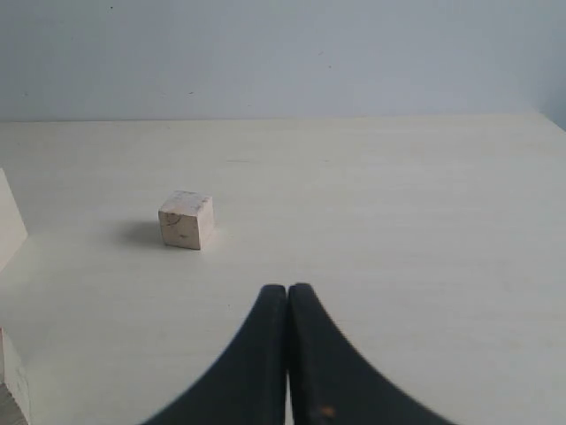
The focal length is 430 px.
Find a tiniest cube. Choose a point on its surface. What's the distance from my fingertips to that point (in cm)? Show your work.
Where the fingertips would meet: at (287, 321), depth ~ 12.0 cm
Tiniest cube: at (185, 220), depth ~ 40.0 cm
Forward = object depth - fingertip depth = 40.0 - 12.0 = 28.0 cm
Right of the fingertips ~ -9.0 cm
Down from the fingertips ~ -1.4 cm
Total distance = sqrt(forward**2 + right**2 + down**2) = sqrt(28.0**2 + (-9.0)**2 + (-1.4)**2) = 29.4 cm
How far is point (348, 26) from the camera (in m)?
0.60
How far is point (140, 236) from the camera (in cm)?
43.4
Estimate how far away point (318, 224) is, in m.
0.45
